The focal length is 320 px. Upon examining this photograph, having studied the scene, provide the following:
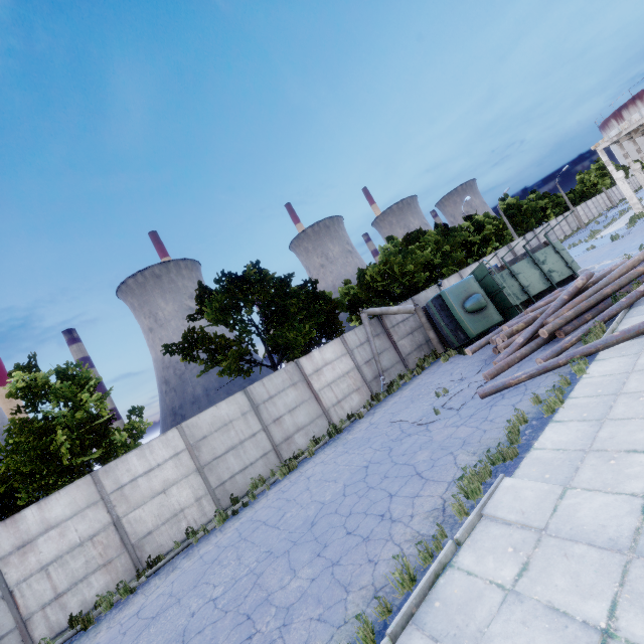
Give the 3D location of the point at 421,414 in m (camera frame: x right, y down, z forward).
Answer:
(3.50, 3.25, 11.36)

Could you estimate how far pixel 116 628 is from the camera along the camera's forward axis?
26.9 ft

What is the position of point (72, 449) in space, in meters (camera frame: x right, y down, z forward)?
(-8.94, 4.57, 11.56)

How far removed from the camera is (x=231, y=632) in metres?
5.90

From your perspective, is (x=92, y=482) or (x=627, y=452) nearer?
(x=627, y=452)

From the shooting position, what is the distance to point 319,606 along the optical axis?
542 cm

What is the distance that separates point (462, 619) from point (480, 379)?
8607mm

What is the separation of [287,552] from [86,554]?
7.58 meters

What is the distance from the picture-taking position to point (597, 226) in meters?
44.2

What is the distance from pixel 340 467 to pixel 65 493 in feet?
29.5

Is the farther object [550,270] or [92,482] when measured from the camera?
[550,270]

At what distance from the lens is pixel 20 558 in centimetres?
962

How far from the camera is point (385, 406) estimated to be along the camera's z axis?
14648 mm

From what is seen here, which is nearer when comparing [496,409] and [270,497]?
[496,409]

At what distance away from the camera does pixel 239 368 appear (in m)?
18.5

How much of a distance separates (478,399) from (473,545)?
5.76 m

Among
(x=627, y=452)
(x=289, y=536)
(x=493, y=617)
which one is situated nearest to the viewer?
(x=493, y=617)

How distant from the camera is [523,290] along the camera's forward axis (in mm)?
17984

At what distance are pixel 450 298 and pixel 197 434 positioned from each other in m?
13.2

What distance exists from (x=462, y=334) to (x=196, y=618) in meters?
15.3

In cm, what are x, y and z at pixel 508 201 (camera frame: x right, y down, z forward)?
(3250, -2094, 5606)

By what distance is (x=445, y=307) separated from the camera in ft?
56.9

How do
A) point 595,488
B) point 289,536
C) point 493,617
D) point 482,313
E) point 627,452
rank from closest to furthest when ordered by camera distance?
point 493,617 < point 595,488 < point 627,452 < point 289,536 < point 482,313
